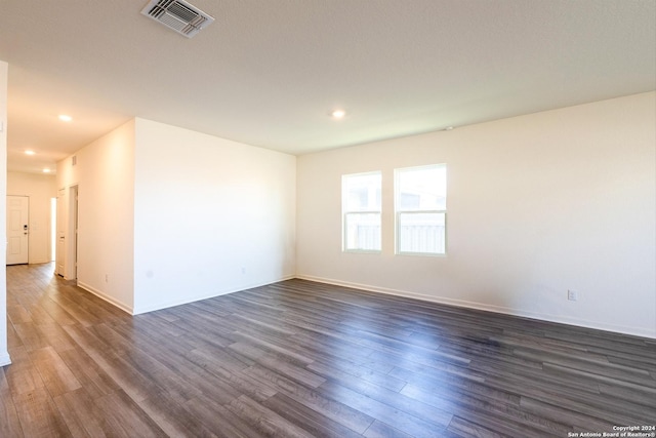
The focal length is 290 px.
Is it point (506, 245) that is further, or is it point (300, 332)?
point (506, 245)

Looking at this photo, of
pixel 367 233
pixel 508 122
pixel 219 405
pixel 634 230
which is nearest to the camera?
pixel 219 405

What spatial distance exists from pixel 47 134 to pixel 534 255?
767cm

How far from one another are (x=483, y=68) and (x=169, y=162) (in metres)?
4.21

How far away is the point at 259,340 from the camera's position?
3.14 meters

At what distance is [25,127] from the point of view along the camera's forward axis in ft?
14.3

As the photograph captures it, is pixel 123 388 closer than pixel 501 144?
Yes

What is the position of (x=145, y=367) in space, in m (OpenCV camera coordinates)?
(-1.62, 1.32, 2.54)

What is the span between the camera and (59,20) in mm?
2012

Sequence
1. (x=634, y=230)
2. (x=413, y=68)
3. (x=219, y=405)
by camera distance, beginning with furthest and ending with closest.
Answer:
1. (x=634, y=230)
2. (x=413, y=68)
3. (x=219, y=405)

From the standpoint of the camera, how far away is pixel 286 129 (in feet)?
14.8

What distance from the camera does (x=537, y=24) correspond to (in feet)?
6.82

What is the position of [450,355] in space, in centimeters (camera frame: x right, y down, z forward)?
(118, 132, 277)

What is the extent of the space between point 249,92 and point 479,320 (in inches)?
157

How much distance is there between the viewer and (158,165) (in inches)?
165

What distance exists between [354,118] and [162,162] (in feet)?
9.43

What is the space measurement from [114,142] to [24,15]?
111 inches

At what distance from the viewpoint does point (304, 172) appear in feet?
20.8

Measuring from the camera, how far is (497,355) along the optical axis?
2.78 metres

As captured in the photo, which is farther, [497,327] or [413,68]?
[497,327]

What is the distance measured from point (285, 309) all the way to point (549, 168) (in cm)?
407

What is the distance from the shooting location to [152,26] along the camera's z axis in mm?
2082

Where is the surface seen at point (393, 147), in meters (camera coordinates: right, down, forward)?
(1.15, -1.27, 5.08)
